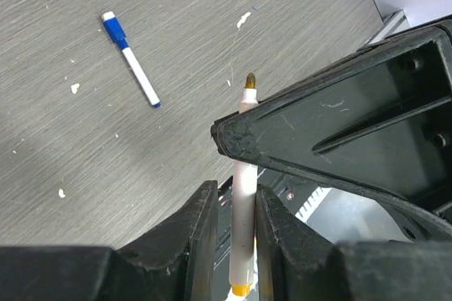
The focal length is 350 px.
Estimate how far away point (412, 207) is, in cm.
12.6
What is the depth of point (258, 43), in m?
0.481
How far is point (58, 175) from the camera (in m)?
0.342
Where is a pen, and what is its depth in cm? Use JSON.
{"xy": [111, 23], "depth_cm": 36.2}
